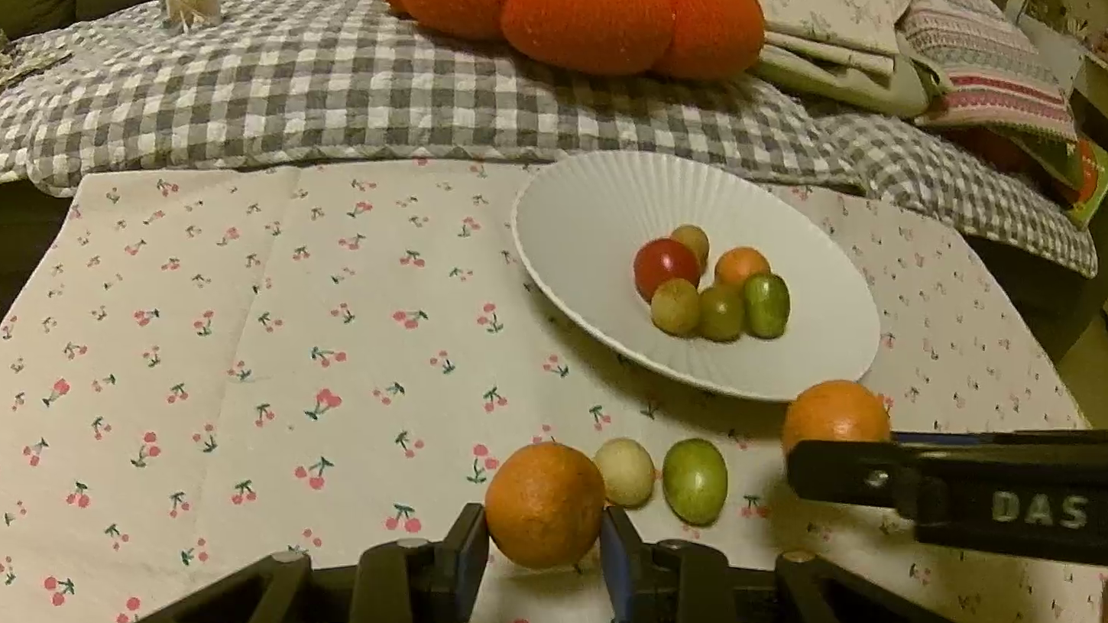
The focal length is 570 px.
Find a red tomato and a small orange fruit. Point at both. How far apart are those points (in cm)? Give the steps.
Red tomato: pixel (660, 261), depth ≈ 29.2 cm
Small orange fruit: pixel (545, 496), depth ≈ 14.1 cm
Gap across the image ≈ 11.1 cm
Depth gap = 29.2 − 14.1 = 15.1 cm
Straight-line distance = √(gap across the image² + depth gap²) = √(11.1² + 15.1²) = 18.7 cm
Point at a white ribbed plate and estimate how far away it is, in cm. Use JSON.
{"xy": [588, 209], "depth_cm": 32.4}
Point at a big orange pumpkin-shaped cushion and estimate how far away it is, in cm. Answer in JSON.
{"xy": [584, 6], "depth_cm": 33.7}
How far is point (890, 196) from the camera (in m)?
0.46
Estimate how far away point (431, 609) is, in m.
0.10
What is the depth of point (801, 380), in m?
0.25
